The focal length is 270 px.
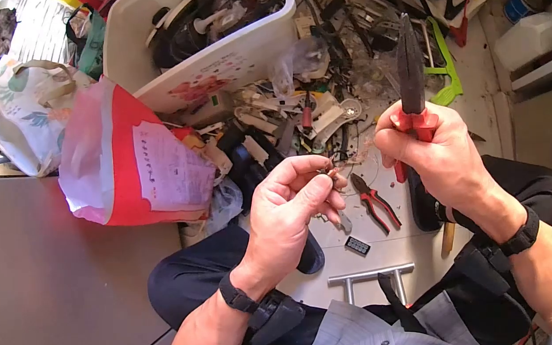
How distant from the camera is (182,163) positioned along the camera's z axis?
0.60 metres

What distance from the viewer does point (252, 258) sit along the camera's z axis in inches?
10.57

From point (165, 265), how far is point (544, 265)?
511mm

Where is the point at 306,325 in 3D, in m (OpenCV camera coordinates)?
(0.043, 0.270, 0.424)

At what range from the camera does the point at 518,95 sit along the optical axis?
19.62 inches

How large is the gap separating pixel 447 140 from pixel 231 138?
0.64 meters

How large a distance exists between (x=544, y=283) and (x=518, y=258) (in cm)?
5.2

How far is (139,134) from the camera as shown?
513 millimetres

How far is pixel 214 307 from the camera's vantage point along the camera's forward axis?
0.29 meters

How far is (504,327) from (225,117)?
2.814ft

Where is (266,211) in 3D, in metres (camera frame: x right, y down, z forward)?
(-0.009, 0.038, 0.264)

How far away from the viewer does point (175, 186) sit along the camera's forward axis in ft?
1.87

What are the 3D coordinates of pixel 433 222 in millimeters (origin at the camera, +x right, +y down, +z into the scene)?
(433, 143, 655)

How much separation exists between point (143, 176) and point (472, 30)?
0.99m

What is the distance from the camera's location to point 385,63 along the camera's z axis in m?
0.66

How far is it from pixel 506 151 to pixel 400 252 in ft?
1.45

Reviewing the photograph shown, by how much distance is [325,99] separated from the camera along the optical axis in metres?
0.71

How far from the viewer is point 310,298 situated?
78.3 centimetres
